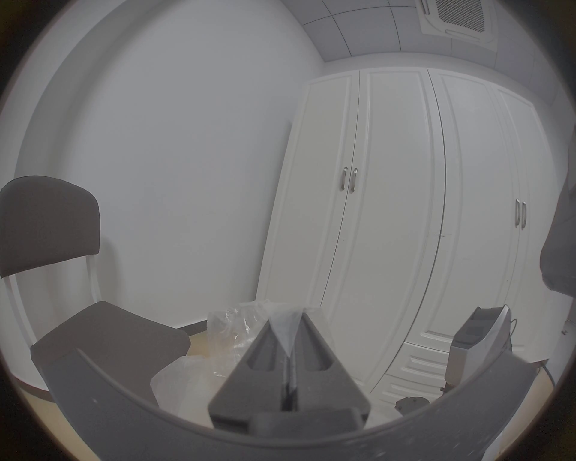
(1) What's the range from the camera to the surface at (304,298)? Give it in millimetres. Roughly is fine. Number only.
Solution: 722
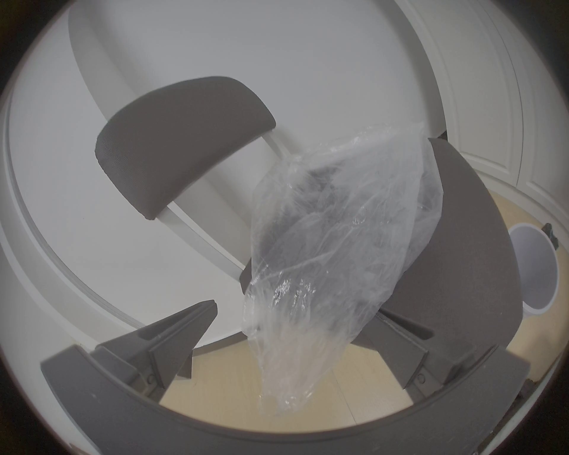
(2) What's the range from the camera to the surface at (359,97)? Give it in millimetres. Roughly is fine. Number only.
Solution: 483
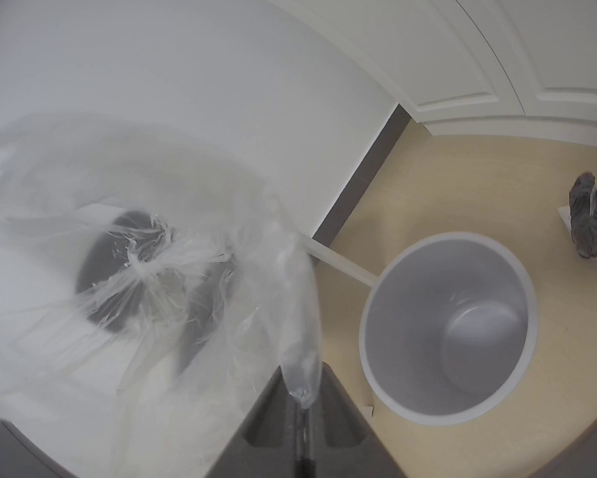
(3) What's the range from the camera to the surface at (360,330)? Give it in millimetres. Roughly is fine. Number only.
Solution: 301
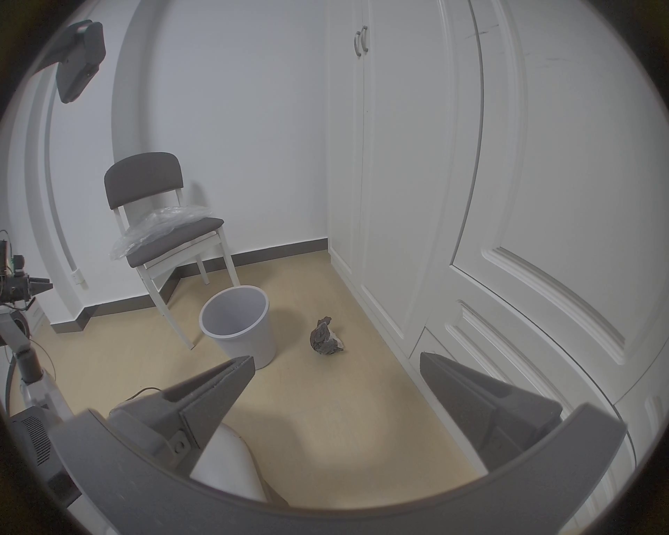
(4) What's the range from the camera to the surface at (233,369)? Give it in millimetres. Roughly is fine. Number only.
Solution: 73
